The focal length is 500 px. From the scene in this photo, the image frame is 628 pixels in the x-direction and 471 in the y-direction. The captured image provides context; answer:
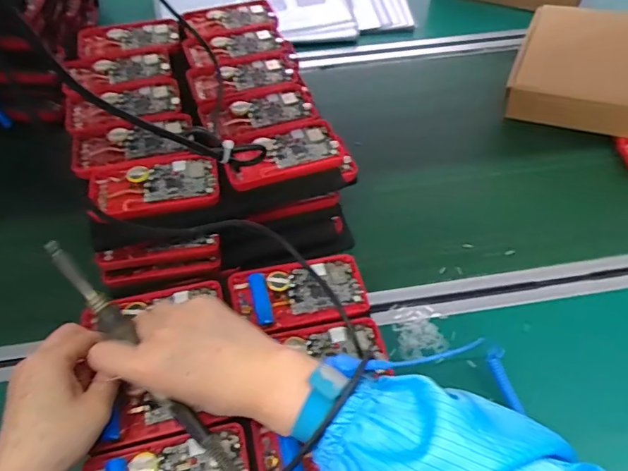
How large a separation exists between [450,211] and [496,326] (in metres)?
0.221

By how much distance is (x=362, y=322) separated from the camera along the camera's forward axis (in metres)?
0.450

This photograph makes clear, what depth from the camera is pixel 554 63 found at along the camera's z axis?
0.666 meters

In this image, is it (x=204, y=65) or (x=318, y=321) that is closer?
(x=318, y=321)

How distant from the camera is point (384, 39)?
0.840 metres

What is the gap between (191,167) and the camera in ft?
1.642

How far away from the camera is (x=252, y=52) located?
0.610m

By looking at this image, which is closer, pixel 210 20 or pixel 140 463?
pixel 140 463

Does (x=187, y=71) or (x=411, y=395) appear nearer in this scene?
(x=411, y=395)

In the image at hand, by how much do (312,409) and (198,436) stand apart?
3.71 inches

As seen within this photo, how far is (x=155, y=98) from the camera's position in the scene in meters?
0.561

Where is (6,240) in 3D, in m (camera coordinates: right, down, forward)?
(-0.421, 0.006, 0.687)

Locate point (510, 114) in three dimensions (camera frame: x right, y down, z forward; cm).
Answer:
(27.1, -16.7, 69.2)

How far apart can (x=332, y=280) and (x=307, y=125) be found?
6.93 inches

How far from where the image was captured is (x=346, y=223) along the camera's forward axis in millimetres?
599

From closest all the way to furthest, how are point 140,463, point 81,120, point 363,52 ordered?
point 140,463 < point 81,120 < point 363,52

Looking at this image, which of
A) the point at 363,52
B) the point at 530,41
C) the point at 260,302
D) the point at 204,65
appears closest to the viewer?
the point at 260,302

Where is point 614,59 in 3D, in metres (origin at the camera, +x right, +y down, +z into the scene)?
(0.392, -0.229, 0.653)

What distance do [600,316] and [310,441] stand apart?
37.4 cm

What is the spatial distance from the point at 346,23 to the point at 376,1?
0.094 metres

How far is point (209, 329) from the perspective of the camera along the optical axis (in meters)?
0.332

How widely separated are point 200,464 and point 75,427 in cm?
9.6

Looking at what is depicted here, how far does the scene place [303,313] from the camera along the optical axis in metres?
0.454
